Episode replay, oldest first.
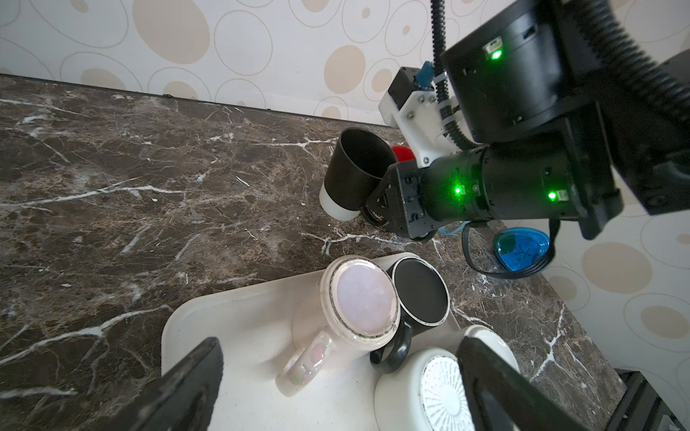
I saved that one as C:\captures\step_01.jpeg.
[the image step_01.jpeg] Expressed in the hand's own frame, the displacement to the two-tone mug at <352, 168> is 0.016 m to the right, 0.005 m up and 0.223 m forward.
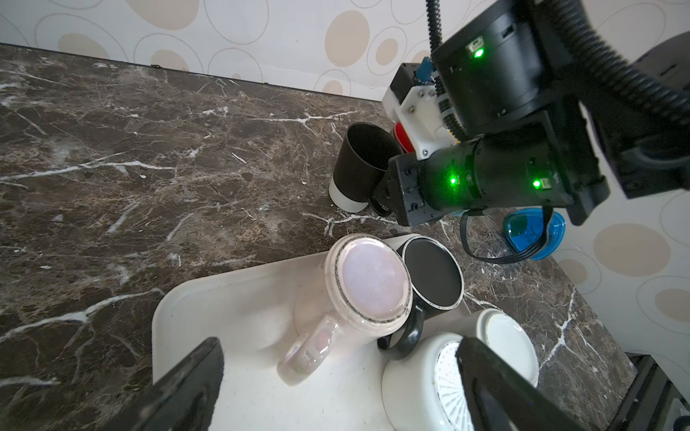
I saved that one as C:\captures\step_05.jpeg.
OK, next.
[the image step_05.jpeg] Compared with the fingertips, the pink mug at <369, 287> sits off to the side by 0.024 m to the right.
